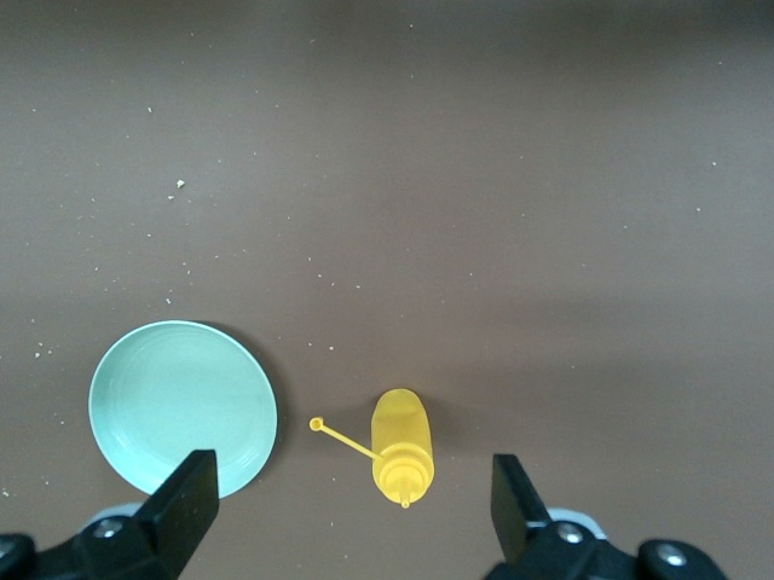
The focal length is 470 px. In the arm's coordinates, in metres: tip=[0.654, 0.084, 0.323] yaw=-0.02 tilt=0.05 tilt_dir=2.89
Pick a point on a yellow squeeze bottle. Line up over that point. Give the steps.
Yellow squeeze bottle: pixel (404, 470)
Where the gripper would land: (391, 316)
Gap right in the image: about 0.015 m
Gap up in the image: about -0.091 m
Image right, in the arm's axes = (cos(yaw), sin(yaw)) = (cos(-0.02), sin(-0.02)) = (1.000, -0.020)
Image up, in the arm's axes = (-sin(yaw), cos(yaw)) = (0.020, 1.000)
Move = gap right * image right + gap up * image up = 0.015 * (1.000, -0.020) + (-0.091) * (0.020, 1.000) = (0.013, -0.091) m
New position = tip + move = (0.654, 0.084) + (0.013, -0.091) = (0.667, -0.007) m
Length of the move = sqrt(0.013^2 + (-0.091)^2) = 0.092 m
Lined up before the move (within 0.02 m)? 0.092 >= 0.02, so no
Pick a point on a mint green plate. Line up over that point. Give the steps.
Mint green plate: pixel (178, 389)
Where the gripper would land: (391, 316)
Gap right in the image: about -0.229 m
Gap up in the image: about -0.078 m
Image right, in the arm's axes = (cos(yaw), sin(yaw)) = (cos(-0.02), sin(-0.02)) = (1.000, -0.020)
Image up, in the arm's axes = (-sin(yaw), cos(yaw)) = (0.020, 1.000)
Move = gap right * image right + gap up * image up = -0.229 * (1.000, -0.020) + (-0.078) * (0.020, 1.000) = (-0.231, -0.073) m
New position = tip + move = (0.654, 0.084) + (-0.231, -0.073) = (0.423, 0.011) m
Length of the move = sqrt((-0.231)^2 + (-0.073)^2) = 0.242 m
Lined up before the move (within 0.02 m)? 0.242 >= 0.02, so no
